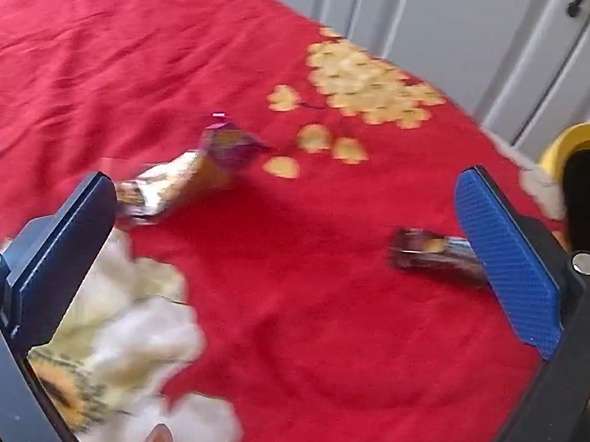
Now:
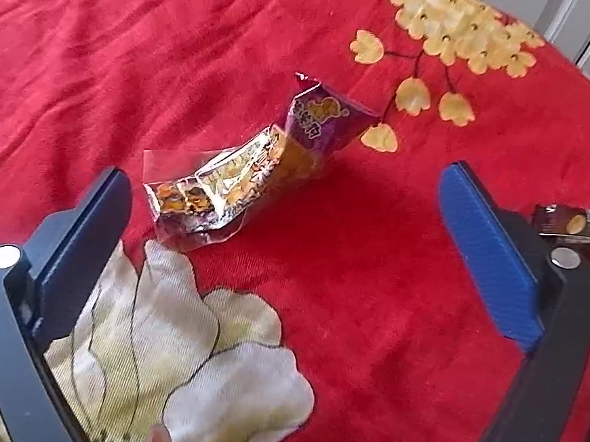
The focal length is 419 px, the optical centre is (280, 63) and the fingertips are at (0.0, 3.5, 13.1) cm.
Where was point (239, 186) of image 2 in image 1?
[167, 188]
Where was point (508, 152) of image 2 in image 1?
[389, 188]
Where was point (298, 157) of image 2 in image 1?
[211, 172]
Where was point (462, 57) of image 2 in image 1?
[362, 110]
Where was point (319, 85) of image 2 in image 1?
[230, 121]
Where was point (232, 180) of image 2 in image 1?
[163, 183]
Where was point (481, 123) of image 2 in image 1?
[370, 163]
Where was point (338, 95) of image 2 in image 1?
[251, 133]
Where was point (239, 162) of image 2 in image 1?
[168, 171]
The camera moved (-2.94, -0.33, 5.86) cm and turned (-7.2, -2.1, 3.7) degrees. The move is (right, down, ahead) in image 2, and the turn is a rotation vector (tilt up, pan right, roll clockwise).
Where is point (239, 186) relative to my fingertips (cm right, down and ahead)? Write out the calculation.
Match in image 1: (167, 188)
Lens distortion: too large to triangulate
Estimated depth ≈ 13.5 cm
Right of the camera ≈ -1.4 cm
Down from the camera ≈ 4.1 cm
Offset = (right, down, depth) - fingertips = (-1.4, 4.1, 13.5) - (0.0, 3.5, 13.1) = (-1.4, 0.6, 0.4) cm
Between the fingers? yes
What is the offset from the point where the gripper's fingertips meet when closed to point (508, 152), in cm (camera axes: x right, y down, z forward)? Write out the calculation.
Match in image 1: (389, 188)
Lens distortion: too large to triangulate
Estimated depth ≈ 16.3 cm
Right of the camera ≈ 10.1 cm
Down from the camera ≈ 4.0 cm
Offset = (right, down, depth) - fingertips = (10.1, 4.0, 16.3) - (0.0, 3.5, 13.1) = (10.1, 0.5, 3.2) cm
Between the fingers? no
